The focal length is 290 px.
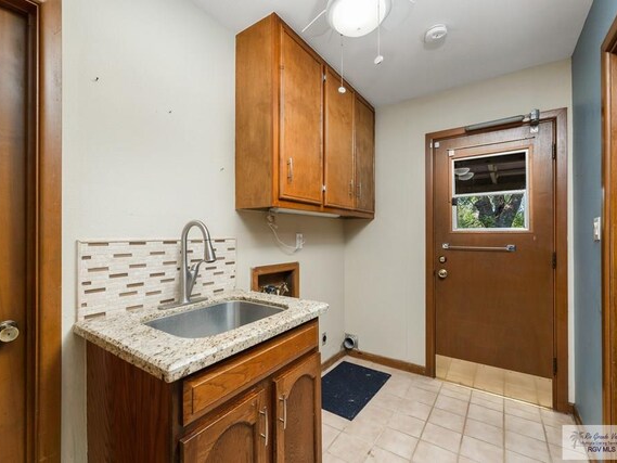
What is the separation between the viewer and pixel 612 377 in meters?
1.29

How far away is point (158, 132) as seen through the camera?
4.25ft

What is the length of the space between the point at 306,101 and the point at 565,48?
1685 millimetres

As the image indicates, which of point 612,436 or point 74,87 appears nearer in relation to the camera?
point 74,87

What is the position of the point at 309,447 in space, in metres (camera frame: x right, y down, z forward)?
(0.00, 0.94, 1.26)

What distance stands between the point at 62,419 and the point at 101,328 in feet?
1.25

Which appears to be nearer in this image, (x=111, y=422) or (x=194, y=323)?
(x=111, y=422)

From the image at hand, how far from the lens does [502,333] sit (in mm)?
2220

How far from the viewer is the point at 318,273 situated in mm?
2469

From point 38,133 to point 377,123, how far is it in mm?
2445

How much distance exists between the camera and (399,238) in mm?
2594

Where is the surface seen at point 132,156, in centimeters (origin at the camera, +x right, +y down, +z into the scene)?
(-75, -32, 120)

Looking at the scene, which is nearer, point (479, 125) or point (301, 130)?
point (301, 130)

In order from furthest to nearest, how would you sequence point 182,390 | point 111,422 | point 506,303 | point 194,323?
point 506,303 → point 194,323 → point 111,422 → point 182,390

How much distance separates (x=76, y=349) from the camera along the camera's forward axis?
3.40 feet

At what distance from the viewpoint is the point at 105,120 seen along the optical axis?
1.12 metres

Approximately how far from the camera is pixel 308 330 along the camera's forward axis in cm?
127

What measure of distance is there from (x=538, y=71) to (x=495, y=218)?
1054mm

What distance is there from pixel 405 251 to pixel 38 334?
240 cm

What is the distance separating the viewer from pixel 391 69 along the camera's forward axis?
6.92ft

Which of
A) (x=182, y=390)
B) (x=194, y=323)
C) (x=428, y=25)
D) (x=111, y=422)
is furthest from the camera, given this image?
(x=428, y=25)

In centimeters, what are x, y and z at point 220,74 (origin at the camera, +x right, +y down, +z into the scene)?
(-49, -88, 160)

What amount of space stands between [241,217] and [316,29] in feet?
3.84
